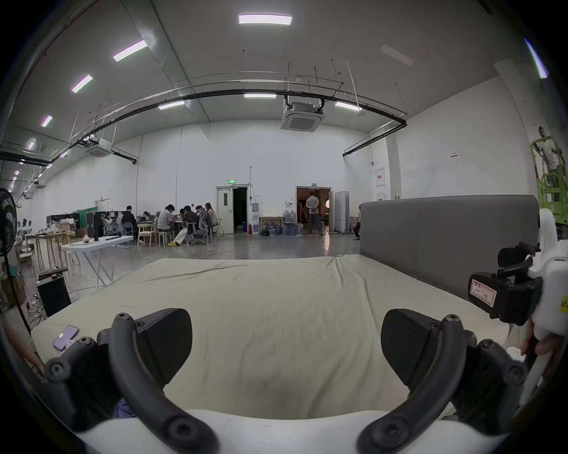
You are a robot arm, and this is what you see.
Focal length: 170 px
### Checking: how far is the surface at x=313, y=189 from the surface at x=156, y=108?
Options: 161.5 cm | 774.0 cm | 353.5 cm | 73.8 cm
774.0 cm

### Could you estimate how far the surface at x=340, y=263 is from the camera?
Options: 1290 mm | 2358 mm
1290 mm

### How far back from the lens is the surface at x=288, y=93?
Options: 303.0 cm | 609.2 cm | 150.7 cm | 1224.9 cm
303.0 cm

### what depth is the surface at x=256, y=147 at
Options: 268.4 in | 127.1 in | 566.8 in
268.4 in

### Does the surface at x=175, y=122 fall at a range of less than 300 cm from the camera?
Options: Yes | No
No

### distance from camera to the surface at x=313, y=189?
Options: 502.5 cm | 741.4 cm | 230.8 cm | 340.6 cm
741.4 cm

